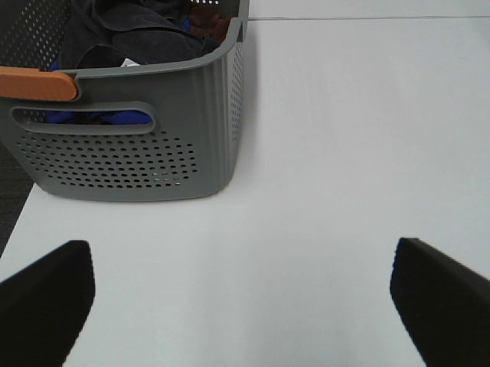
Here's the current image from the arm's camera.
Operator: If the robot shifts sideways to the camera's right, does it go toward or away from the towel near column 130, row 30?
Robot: away from
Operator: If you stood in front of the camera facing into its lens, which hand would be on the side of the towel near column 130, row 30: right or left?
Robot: right
